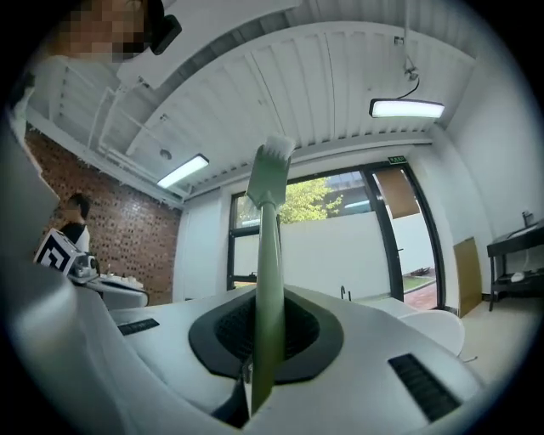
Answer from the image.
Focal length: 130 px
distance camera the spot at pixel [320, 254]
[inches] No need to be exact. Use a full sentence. In camera coordinates, the spot at pixel [320, 254] has a depth of 130 in.
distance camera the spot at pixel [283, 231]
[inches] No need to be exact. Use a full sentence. In camera coordinates, the spot at pixel [283, 231] has a depth of 153 in.
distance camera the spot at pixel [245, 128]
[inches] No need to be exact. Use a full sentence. In camera coordinates, the spot at pixel [245, 128] has a depth of 118 in.
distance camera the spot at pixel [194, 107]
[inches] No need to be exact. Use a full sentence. In camera coordinates, the spot at pixel [194, 107] has a depth of 89 in.
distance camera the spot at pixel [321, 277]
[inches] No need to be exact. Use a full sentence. In camera coordinates, the spot at pixel [321, 277] has a depth of 121 in.
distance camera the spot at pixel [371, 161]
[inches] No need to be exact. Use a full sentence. In camera coordinates, the spot at pixel [371, 161] has a depth of 135 in.
